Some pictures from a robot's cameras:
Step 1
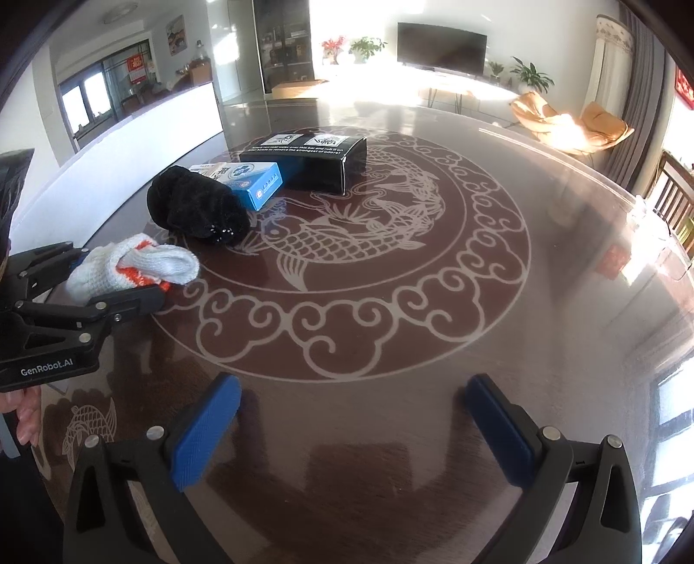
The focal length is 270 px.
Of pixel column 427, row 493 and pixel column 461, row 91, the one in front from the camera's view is pixel column 427, row 493.
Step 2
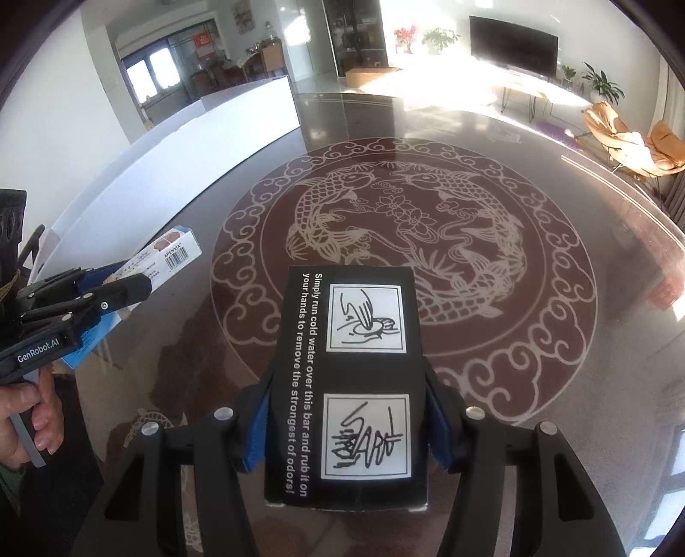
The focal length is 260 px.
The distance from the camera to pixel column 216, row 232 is 0.24 m.
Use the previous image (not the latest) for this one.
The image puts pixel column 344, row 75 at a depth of 2.10 m.
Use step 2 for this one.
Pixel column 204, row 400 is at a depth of 0.14 m.
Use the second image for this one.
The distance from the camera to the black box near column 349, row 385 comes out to 0.09 m.
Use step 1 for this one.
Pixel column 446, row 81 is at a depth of 1.73 m.
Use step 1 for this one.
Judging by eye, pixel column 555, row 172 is 0.25 m from the camera.
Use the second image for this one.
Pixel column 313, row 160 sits 0.28 m from the camera.
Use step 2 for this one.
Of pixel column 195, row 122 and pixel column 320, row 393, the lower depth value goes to pixel column 320, row 393.
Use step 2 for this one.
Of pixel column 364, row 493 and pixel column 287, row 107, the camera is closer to pixel column 364, row 493.
